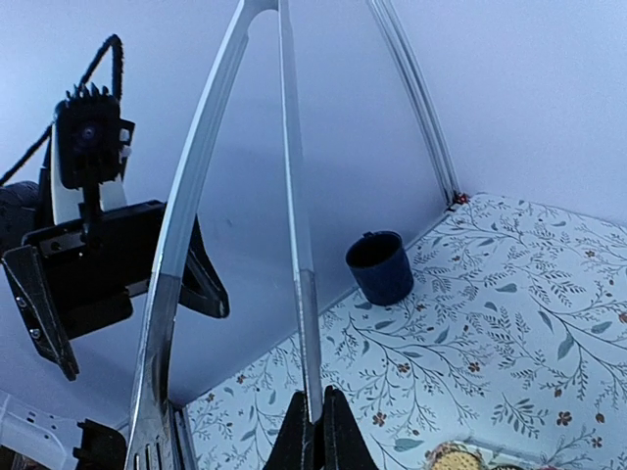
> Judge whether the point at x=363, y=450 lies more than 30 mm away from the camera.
yep
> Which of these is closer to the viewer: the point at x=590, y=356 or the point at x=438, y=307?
the point at x=590, y=356
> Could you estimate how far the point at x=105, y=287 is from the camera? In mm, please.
180 mm
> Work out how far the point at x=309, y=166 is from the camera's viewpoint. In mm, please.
561 mm
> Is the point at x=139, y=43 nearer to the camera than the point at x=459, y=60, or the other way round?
the point at x=139, y=43
